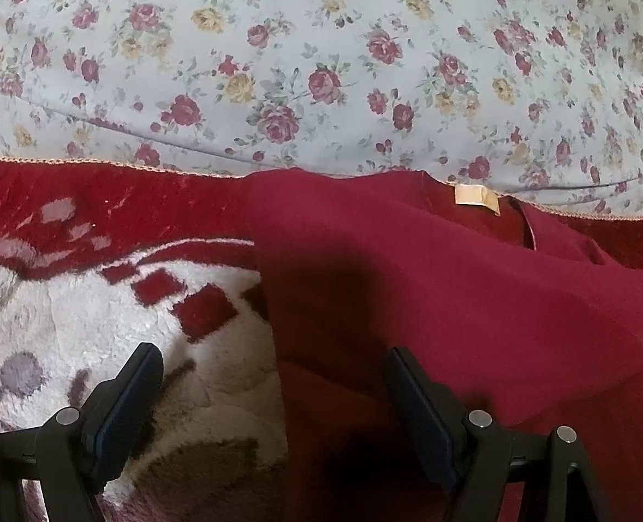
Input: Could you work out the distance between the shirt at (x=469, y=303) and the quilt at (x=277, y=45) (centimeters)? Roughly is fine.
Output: The distance is about 22 cm.
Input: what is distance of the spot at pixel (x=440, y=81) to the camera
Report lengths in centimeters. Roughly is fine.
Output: About 24 cm from the camera.
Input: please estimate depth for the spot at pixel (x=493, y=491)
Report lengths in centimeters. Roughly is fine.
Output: That's 5 cm.
